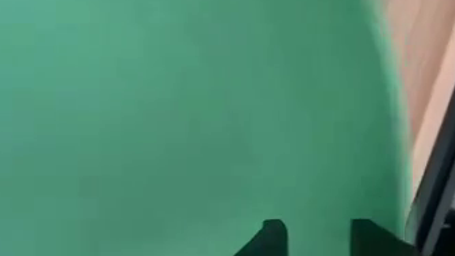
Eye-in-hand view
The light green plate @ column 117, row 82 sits 67 mm from the gripper's fingertips.
